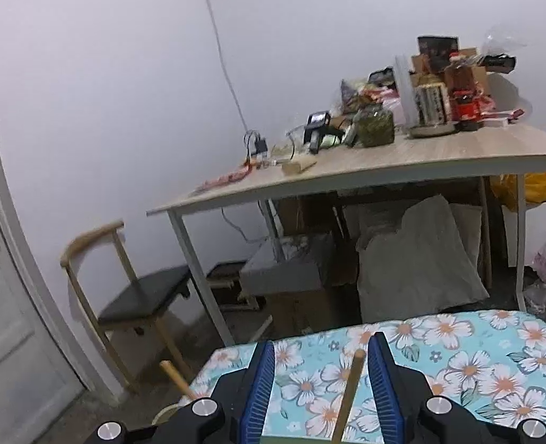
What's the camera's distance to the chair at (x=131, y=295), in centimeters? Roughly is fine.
About 127 cm.
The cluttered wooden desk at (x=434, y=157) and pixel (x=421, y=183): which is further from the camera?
That's pixel (x=421, y=183).
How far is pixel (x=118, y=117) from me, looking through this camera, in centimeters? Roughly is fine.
148 cm, roughly.
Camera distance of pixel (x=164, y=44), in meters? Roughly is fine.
Maybe 1.74 m.
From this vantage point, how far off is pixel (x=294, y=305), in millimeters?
That's 1135 mm.
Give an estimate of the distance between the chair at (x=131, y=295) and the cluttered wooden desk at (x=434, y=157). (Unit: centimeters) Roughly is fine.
Approximately 122 cm.
